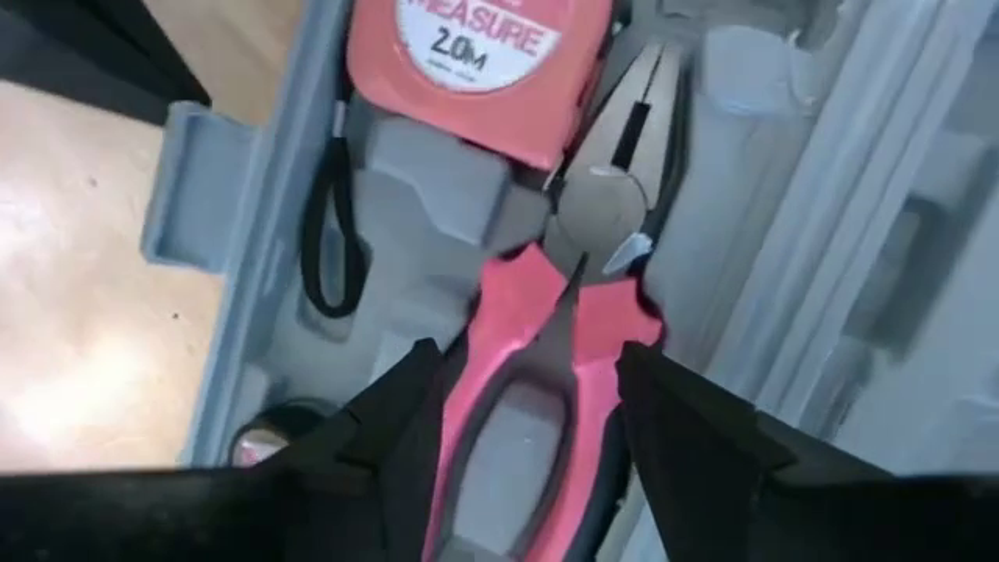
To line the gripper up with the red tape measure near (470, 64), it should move 1.6 cm to the left and 6.1 cm up.
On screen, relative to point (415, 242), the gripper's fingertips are lower.
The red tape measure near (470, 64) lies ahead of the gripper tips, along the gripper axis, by 2.4 cm.
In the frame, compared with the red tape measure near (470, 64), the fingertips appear lower.
